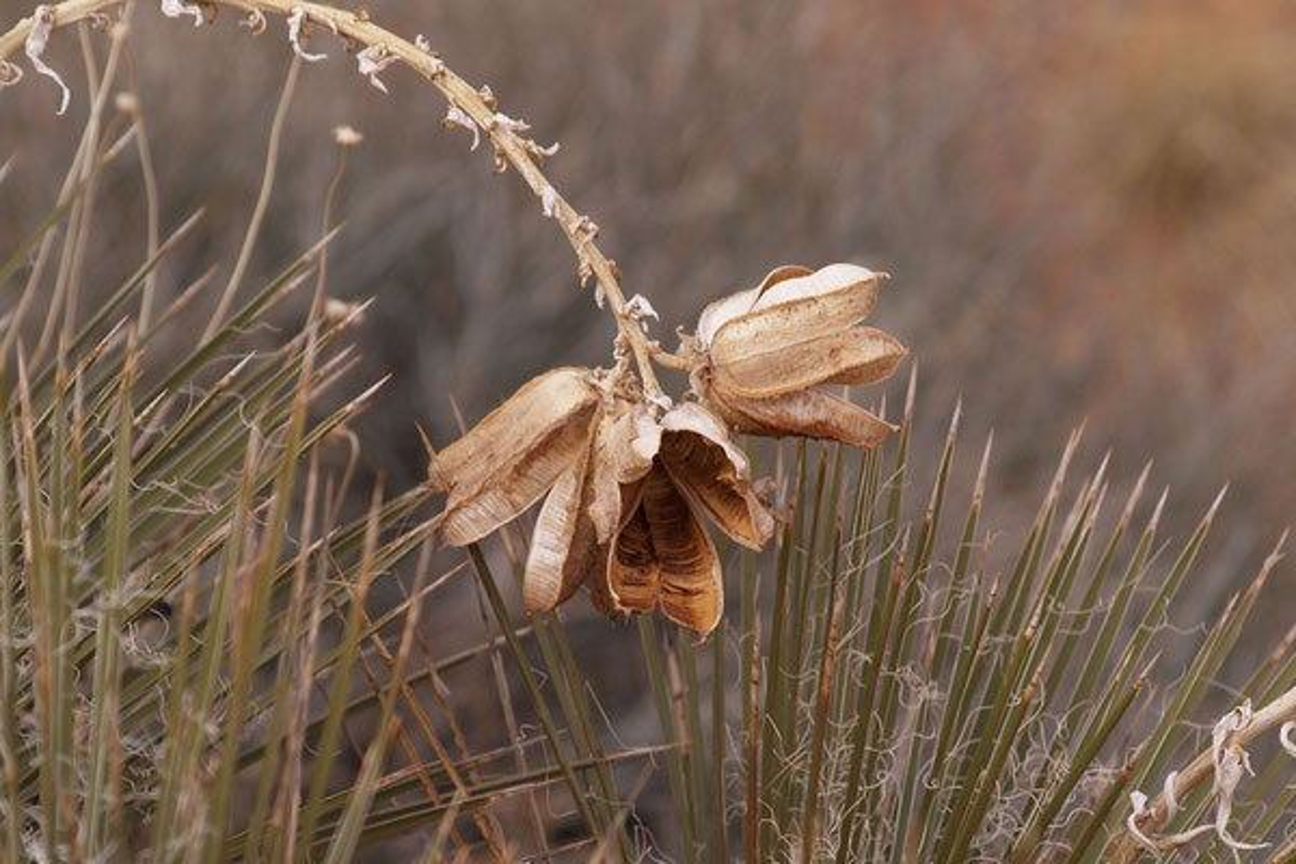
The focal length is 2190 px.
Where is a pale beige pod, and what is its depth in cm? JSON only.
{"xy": [798, 357], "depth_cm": 53.3}
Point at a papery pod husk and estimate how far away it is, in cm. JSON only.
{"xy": [813, 363], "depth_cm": 53.6}
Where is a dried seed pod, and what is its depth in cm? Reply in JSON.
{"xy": [675, 523], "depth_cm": 54.1}
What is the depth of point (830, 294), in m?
0.536
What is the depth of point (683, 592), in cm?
53.8
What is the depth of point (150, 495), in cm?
63.1
